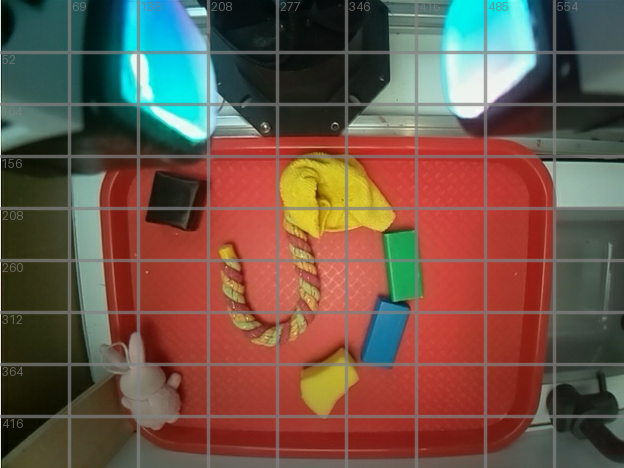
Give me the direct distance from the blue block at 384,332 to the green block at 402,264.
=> Best guess: 6.2 cm.
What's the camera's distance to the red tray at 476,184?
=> Roughly 27.8 cm.
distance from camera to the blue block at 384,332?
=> Looks like 27.9 cm.
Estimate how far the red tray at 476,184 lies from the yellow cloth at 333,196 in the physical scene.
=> About 12.6 cm, straight-line.
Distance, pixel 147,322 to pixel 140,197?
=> Looks like 11.9 cm.
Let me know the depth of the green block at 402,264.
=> 27.2 cm, roughly.
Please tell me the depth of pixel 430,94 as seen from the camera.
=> It's about 27.2 cm away.
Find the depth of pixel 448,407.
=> The depth is 29.7 cm.
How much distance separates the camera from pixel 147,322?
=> 30.0 cm from the camera.
